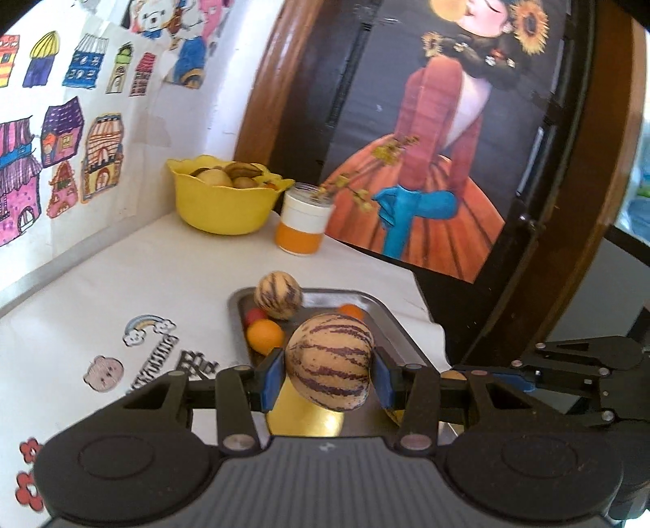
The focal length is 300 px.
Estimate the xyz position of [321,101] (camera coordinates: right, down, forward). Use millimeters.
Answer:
(-15, -471, 689)

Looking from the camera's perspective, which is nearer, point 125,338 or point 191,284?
point 125,338

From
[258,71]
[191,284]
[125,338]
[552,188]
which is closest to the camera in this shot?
[125,338]

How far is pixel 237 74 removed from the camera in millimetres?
483

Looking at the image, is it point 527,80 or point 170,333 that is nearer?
point 170,333

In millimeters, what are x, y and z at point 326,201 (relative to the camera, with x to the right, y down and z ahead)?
(-2, -127, 467)

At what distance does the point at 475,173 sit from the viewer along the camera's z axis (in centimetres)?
77.1

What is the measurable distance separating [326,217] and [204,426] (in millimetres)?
368

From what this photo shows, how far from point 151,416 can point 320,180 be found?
2.605 ft

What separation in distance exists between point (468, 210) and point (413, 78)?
1.375 feet

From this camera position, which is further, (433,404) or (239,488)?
(433,404)

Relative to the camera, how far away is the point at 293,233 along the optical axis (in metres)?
0.479

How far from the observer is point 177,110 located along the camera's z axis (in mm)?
391

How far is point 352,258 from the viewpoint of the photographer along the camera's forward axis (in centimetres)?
56.1

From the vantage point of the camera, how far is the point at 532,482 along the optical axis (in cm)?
3.6

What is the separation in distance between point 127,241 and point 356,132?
61.7 centimetres

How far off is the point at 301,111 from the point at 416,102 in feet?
1.019

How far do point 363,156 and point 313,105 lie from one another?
0.640 ft

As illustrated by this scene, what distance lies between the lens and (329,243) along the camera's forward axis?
0.590 metres

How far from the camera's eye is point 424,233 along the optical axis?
0.863 m

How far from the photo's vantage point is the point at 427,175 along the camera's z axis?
780 millimetres

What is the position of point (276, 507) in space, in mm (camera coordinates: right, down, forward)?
(-8, 37, 39)

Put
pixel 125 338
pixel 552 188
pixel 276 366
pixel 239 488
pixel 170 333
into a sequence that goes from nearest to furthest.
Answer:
pixel 239 488 → pixel 276 366 → pixel 125 338 → pixel 170 333 → pixel 552 188
